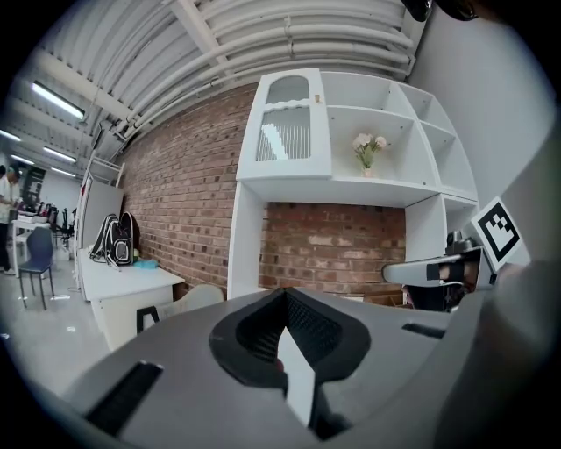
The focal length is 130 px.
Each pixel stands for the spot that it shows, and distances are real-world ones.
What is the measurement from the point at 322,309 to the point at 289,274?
0.614 m

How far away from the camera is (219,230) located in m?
0.765

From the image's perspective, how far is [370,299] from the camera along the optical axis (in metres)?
0.434

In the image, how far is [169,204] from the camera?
2.953 feet

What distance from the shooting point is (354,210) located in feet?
2.026

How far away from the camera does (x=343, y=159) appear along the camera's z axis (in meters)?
0.597

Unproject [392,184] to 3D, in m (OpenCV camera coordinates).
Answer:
(0.331, -0.117, 0.319)

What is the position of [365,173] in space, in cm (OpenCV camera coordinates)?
(37.2, -22.2, 50.4)

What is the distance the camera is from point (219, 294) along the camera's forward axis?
63.0 cm

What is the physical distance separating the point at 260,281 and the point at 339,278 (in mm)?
407

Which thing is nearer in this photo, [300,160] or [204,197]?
[300,160]

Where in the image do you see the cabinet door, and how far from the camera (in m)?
[287,122], 0.402 m

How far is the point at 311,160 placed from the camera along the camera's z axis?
0.354m

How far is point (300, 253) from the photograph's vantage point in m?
0.650

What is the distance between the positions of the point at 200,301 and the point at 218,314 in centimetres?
82.1

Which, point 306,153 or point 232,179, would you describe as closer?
point 306,153

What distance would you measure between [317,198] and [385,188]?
10.17 inches

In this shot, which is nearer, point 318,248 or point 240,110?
point 318,248
